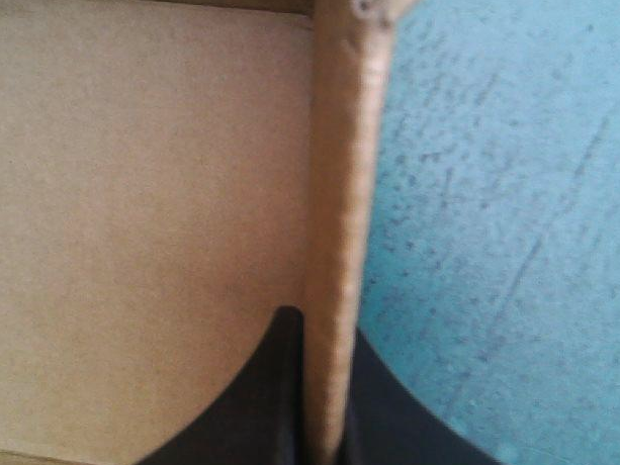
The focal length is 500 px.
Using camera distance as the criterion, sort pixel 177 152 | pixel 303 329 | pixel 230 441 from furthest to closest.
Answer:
pixel 177 152
pixel 303 329
pixel 230 441

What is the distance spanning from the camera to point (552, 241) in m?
0.20

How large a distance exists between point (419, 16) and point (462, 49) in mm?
23

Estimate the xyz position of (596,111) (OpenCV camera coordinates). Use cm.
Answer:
(11.4, -4.8, 20.0)

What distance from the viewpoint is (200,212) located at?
177mm

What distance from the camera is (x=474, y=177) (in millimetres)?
205

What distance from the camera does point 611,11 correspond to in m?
0.20

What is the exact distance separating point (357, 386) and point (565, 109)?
0.550ft

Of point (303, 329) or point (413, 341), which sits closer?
point (303, 329)

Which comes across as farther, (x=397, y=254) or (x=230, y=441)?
(x=397, y=254)

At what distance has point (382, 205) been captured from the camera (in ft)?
0.69

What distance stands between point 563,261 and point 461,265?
0.128 ft

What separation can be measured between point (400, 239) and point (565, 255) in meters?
0.07

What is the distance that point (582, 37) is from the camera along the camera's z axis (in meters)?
0.20

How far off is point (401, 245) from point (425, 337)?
3.9 cm

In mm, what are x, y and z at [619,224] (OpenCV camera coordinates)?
(122, -3, 199)

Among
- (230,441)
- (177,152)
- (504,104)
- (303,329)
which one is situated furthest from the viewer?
(504,104)

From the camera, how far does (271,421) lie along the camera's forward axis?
0.07 metres

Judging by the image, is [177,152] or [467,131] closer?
[177,152]

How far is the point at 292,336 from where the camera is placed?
0.10 m

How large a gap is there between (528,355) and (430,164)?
86 millimetres

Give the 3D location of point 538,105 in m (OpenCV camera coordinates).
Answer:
(0.092, -0.051, 0.202)

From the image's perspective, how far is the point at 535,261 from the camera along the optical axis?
203 mm
